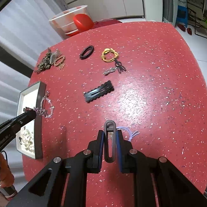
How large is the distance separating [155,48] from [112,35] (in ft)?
0.562

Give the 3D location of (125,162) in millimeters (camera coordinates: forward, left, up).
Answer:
(69, -17, -48)

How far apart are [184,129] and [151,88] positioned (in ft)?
0.432

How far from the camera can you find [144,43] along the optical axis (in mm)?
265

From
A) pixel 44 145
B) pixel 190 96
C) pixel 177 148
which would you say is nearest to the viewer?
pixel 177 148

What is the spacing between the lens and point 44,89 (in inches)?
13.29

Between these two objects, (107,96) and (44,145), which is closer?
(107,96)

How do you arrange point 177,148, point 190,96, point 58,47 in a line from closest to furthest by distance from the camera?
point 177,148 → point 190,96 → point 58,47

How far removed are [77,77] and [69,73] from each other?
0.157 ft

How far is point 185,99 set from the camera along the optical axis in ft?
0.596

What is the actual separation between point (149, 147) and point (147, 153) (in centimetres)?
1.4

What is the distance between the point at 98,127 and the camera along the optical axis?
0.763 ft

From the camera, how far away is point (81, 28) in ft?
2.009

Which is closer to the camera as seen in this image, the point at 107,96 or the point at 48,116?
the point at 107,96

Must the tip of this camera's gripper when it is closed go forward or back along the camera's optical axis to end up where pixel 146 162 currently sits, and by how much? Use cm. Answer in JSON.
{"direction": "back", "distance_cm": 6.6}

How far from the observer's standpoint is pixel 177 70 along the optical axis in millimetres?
208

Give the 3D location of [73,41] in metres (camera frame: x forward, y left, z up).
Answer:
(0.392, 0.150, 0.300)

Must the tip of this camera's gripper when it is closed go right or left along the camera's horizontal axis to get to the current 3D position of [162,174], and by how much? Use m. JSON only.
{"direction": "right", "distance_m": 0.033}

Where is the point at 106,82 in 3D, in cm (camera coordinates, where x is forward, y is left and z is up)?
(26.2, -0.7, 5.8)

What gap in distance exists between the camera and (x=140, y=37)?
0.279 m

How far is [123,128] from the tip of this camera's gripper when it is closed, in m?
0.095

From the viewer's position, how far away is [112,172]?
0.624ft

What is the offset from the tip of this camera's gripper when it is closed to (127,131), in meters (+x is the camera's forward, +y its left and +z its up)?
(0.082, -0.045, -0.020)

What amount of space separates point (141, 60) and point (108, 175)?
0.319m

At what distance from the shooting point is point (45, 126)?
29.1 centimetres

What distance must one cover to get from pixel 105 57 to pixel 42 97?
0.271 meters
